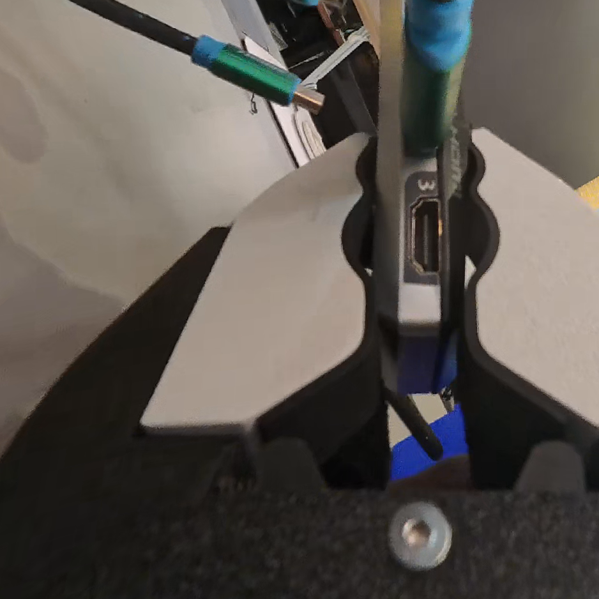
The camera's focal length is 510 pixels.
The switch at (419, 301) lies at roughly 88 mm from the camera.
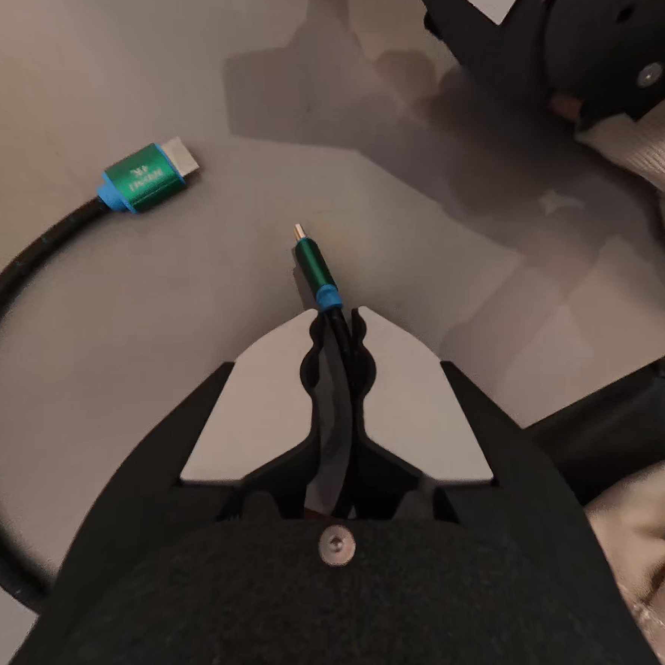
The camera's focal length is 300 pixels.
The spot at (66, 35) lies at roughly 149 mm from the camera.
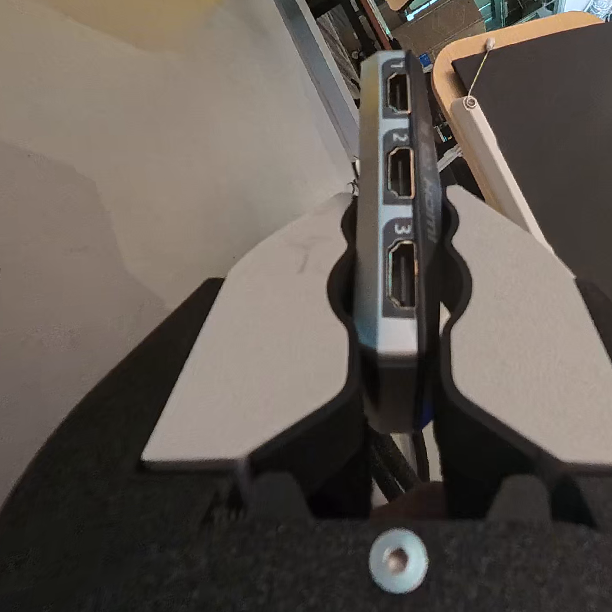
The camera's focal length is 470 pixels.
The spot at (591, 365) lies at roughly 70 mm from the camera.
